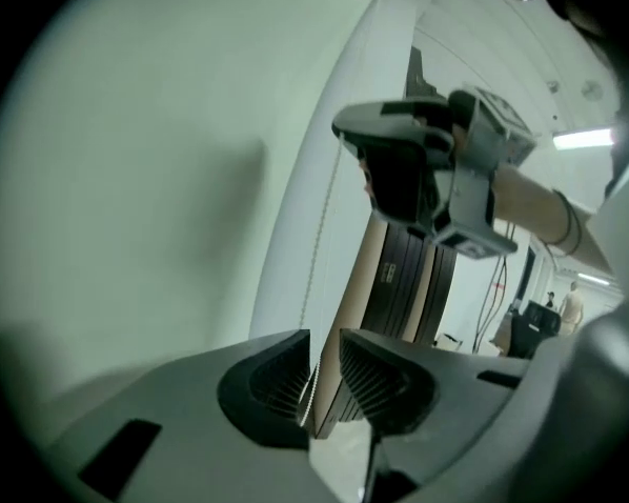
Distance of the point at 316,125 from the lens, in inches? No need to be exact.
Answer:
11 in.
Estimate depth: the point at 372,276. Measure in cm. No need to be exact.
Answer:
41 cm.
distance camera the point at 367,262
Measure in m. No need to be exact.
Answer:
0.40 m.
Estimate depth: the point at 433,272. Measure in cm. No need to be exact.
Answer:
55 cm.
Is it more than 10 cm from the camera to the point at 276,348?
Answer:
No.
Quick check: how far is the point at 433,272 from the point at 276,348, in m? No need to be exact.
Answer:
0.70 m.
